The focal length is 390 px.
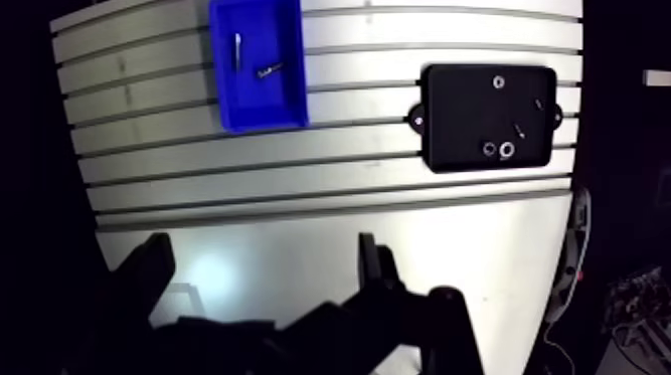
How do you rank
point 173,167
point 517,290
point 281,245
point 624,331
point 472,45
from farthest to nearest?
point 624,331 > point 517,290 > point 281,245 > point 173,167 > point 472,45

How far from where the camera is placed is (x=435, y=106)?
1.646 feet

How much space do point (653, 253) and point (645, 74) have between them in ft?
3.80

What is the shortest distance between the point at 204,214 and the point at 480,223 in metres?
0.42

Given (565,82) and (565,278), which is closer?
(565,82)

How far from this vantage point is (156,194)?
54.2cm

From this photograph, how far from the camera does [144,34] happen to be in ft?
1.48

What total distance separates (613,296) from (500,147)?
2.06 metres

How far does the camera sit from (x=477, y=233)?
0.58 meters

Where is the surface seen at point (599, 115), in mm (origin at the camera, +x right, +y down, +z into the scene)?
(1223, -344, 1463)

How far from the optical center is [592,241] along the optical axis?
173.1 centimetres

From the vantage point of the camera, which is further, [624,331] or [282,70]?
[624,331]

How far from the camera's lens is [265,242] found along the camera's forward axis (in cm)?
57.0

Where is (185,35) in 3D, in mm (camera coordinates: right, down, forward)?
(-200, -205, 461)

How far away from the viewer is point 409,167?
0.54 m

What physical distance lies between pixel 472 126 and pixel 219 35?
35.2 cm

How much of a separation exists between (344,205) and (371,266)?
0.42 meters

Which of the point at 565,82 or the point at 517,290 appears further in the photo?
the point at 517,290

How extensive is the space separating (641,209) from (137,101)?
2.34m

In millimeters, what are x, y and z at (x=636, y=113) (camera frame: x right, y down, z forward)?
(1494, -381, 1460)

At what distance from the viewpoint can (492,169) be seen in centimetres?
52.8

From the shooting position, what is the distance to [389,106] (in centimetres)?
50.4

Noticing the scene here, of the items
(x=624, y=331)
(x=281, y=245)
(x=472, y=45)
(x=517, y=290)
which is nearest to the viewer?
(x=472, y=45)
